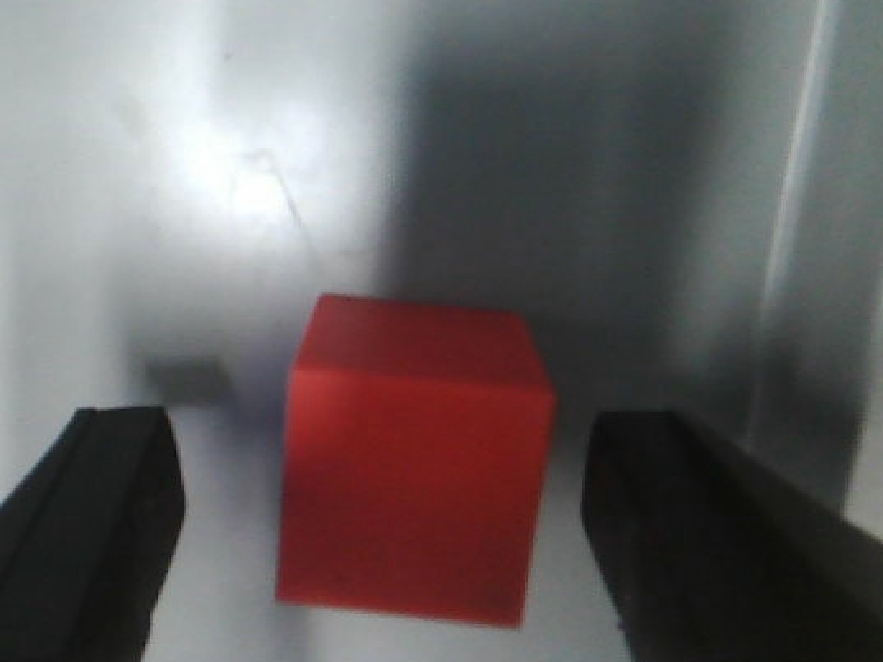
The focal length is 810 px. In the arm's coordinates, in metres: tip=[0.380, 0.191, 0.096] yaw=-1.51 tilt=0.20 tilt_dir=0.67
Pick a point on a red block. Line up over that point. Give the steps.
Red block: pixel (421, 406)
Going straight down, the gripper lands at: (368, 455)
Gap right in the image ≈ 0.008 m
Gap up in the image ≈ 0.013 m
Image right, in the arm's axes = (cos(yaw), sin(yaw)) = (cos(-1.51), sin(-1.51)) = (0.061, -0.998)
Image up, in the arm's axes = (-sin(yaw), cos(yaw)) = (0.998, 0.061)
Move = gap right × image right + gap up × image up = 0.008 × (0.061, -0.998) + 0.013 × (0.998, 0.061) = (0.013, -0.007) m
Goal = tip + move = (0.380, 0.191) + (0.013, -0.007) = (0.393, 0.184) m
Length of the move = √(0.013² + (-0.007)²) = 0.015 m
Lined up before moving (within 0.02 m)? 0.015 < 0.02, so yes
